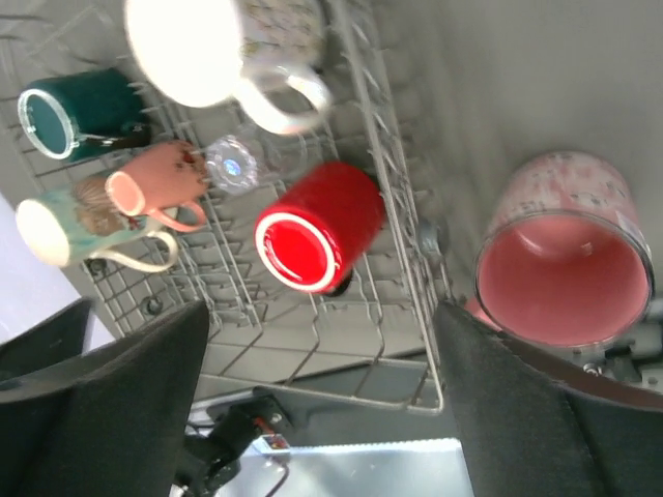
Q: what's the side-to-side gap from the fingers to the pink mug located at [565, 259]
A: 18.5 cm right
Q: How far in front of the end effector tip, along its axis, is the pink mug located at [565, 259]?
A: 11.5 cm
